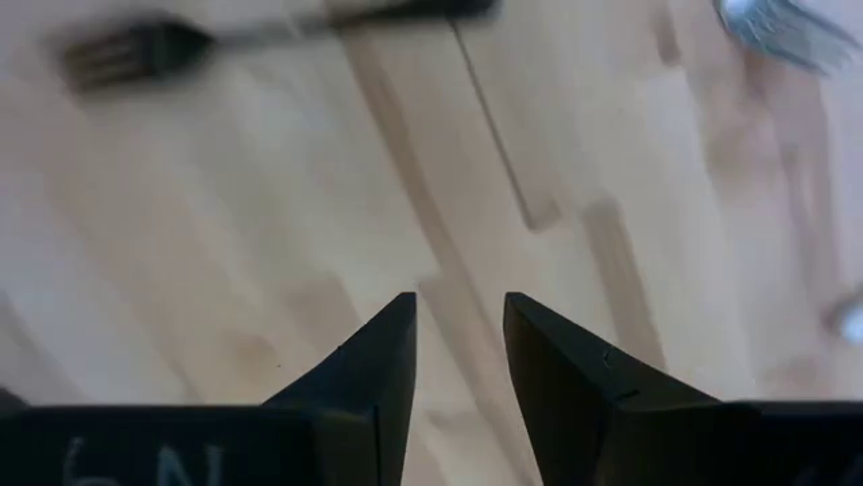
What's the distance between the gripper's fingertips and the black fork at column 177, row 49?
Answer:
About 16cm.
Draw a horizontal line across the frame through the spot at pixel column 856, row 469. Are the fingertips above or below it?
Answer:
Above.
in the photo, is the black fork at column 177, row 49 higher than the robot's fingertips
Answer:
Yes.
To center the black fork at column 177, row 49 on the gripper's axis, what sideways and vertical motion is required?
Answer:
Left by 11cm, up by 7cm.
